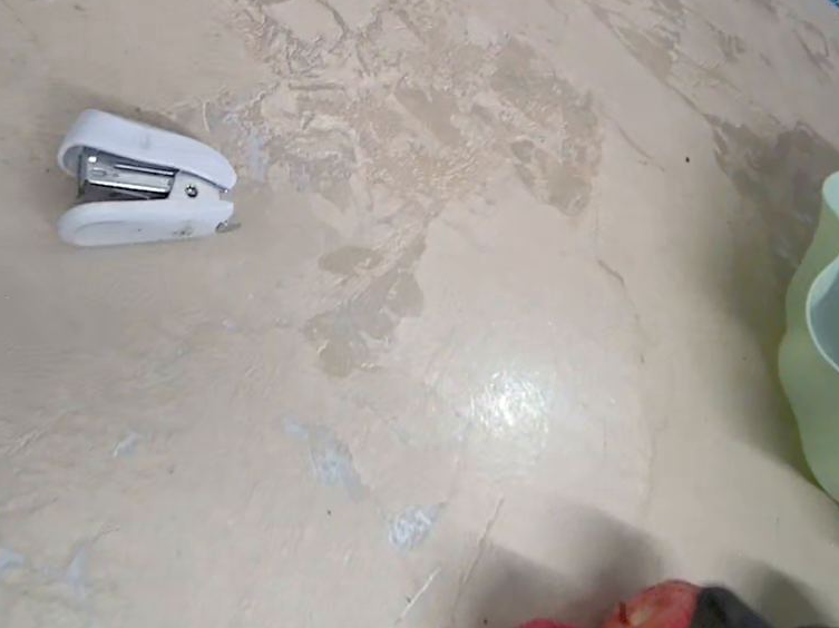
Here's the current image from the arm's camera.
If we cropped this photo down to only its left half, would the white stapler still be in it? Answer: yes
To centre the white stapler in view, should the wrist camera pan right or left? Answer: left
